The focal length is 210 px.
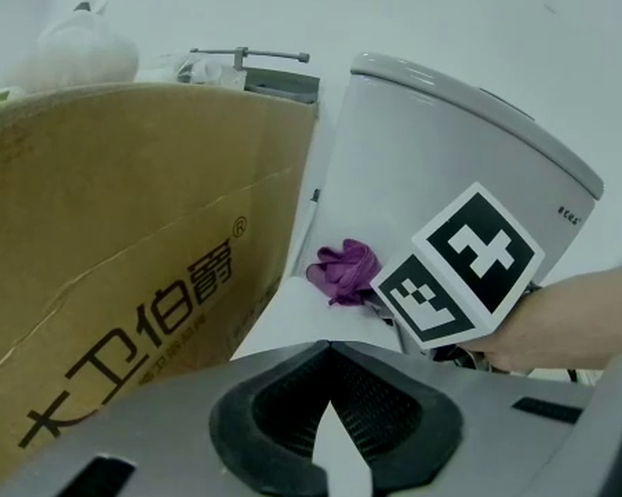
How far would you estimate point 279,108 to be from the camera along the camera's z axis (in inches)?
10.28

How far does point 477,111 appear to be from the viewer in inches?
5.66

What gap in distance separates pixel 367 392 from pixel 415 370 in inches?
0.87

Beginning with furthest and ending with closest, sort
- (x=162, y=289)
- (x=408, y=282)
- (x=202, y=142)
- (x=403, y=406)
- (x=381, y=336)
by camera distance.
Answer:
(x=381, y=336) > (x=162, y=289) > (x=202, y=142) > (x=408, y=282) > (x=403, y=406)

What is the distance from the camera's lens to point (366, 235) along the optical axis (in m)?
0.265

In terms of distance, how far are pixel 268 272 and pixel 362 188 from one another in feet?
1.071

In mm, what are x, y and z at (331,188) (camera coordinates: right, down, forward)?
(25, -75, 252)

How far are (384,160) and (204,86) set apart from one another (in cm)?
19.2

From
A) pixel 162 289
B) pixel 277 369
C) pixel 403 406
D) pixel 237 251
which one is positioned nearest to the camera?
pixel 403 406

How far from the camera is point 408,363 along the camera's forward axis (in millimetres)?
81

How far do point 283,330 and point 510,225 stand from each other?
0.232 m

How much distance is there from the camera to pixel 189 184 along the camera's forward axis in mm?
187

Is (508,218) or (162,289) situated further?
(162,289)

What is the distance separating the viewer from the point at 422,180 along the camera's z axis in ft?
0.668

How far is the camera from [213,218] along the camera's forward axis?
0.245 meters

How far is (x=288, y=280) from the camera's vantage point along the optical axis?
0.280m

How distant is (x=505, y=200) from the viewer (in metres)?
0.174

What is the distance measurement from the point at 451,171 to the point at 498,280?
0.516 ft

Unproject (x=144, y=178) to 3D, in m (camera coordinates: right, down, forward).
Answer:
(-0.132, -0.053, 0.137)

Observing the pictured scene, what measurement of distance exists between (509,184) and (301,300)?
0.931ft

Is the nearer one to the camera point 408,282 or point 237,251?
point 408,282

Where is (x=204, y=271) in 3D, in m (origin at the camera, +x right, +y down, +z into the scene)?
(-0.144, 0.031, 0.268)
